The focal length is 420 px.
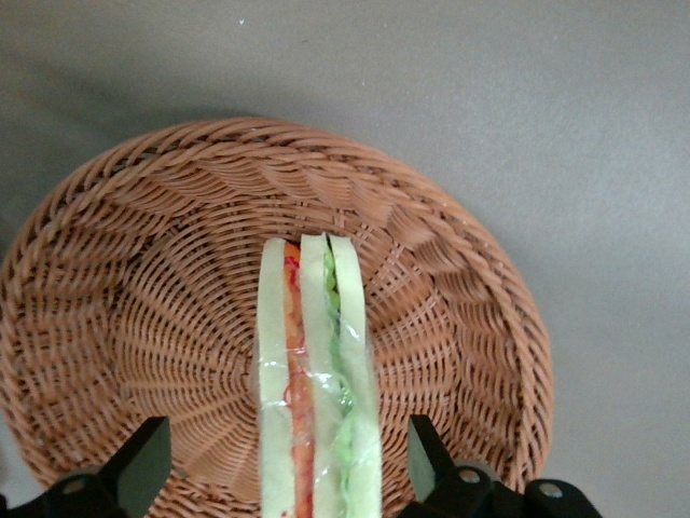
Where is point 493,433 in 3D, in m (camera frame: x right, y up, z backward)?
(0.078, -0.091, -0.225)

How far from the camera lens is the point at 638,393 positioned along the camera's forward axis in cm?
25.1

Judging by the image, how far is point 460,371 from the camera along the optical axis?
9.65 inches

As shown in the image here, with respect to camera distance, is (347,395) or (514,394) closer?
(347,395)

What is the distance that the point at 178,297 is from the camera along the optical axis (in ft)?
0.803

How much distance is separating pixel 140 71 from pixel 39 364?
16.9cm

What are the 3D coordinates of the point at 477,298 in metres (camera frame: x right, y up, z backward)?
(0.062, -0.016, -0.201)

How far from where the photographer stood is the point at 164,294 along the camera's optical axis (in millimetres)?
245

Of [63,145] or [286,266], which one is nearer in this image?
[286,266]

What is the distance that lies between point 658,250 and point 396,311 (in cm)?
14.5

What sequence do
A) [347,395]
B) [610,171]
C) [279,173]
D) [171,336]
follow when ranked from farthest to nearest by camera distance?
[171,336] > [610,171] > [279,173] > [347,395]

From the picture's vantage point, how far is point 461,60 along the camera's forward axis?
0.204 meters

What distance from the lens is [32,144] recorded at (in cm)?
23.4

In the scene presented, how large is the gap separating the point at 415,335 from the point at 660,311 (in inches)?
5.46

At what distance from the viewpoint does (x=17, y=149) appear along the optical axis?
0.236 metres

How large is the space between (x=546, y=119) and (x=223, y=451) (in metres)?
0.275

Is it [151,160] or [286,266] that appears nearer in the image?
[151,160]

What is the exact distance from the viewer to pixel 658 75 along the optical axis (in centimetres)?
19.9

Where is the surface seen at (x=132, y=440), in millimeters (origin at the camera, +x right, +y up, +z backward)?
(-61, -50, -118)

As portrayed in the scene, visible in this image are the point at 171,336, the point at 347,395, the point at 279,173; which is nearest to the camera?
the point at 347,395

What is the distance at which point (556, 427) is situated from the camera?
0.263 m

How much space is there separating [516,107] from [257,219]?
14.6 cm

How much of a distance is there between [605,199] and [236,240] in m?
0.199
